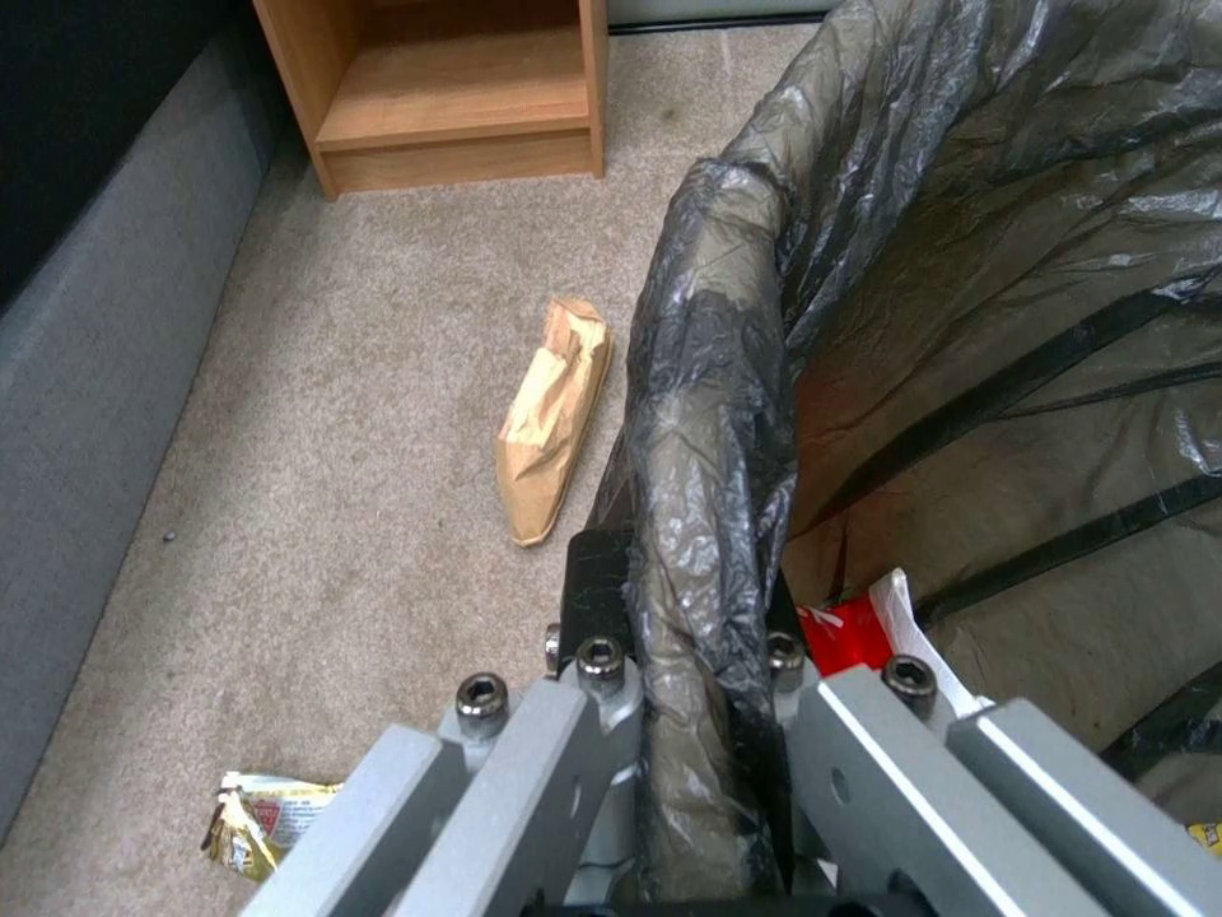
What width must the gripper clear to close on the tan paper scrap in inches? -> 3.0 inches
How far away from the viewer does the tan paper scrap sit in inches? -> 22.6 inches
